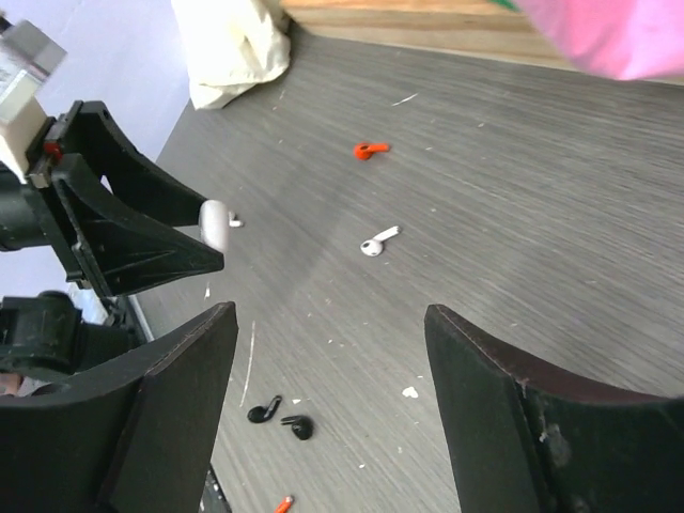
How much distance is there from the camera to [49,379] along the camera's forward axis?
44.6cm

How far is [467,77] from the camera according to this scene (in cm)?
32.3

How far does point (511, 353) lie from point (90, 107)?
0.980 feet

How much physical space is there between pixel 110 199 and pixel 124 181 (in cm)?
6.3

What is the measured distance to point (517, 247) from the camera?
26.3cm

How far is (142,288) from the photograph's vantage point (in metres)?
0.295

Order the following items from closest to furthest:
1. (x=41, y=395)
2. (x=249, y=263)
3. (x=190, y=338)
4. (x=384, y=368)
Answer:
1. (x=41, y=395)
2. (x=190, y=338)
3. (x=384, y=368)
4. (x=249, y=263)

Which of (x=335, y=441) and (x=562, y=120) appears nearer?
(x=562, y=120)

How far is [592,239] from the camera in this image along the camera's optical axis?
236mm

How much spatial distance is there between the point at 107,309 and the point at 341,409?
44.5 centimetres

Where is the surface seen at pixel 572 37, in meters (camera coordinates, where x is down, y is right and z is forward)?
(-0.091, 0.096, 0.168)

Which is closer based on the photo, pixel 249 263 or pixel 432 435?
pixel 432 435

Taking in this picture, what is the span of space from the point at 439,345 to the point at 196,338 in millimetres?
71

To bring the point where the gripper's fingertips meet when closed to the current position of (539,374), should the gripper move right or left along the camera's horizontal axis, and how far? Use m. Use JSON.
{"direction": "right", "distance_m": 0.041}

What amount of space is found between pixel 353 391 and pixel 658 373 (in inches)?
7.32

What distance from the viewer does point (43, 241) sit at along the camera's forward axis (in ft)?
0.870

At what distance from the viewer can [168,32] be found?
0.652 metres

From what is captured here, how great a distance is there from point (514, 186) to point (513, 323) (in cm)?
9.0

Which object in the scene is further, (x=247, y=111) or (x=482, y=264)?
(x=247, y=111)

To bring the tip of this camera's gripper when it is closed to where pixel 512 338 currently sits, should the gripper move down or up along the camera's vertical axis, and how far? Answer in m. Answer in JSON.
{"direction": "down", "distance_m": 0.028}

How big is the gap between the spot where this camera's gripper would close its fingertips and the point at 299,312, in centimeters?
22.4

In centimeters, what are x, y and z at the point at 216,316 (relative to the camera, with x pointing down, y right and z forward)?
(1.7, -3.7, 12.8)

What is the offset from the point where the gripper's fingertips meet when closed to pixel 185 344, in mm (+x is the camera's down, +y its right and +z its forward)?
(3, -35, -46)

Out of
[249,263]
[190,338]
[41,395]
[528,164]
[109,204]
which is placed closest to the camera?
[41,395]

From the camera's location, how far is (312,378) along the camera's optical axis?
0.340m

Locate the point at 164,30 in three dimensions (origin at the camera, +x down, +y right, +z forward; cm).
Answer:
(-36.0, -26.9, 64.9)

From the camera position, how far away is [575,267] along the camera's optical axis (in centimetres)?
23.8
